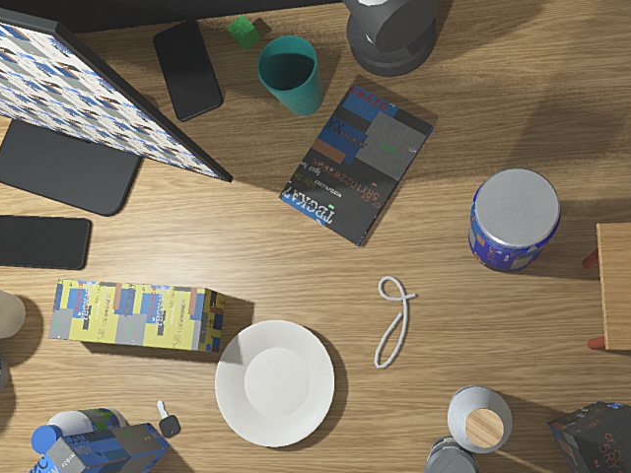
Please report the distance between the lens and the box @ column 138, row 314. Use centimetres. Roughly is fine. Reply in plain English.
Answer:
Estimated at 76 centimeters.
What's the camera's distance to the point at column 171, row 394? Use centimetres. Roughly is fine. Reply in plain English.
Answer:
Close to 80 centimeters.
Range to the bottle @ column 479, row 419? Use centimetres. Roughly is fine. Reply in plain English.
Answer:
About 50 centimeters.
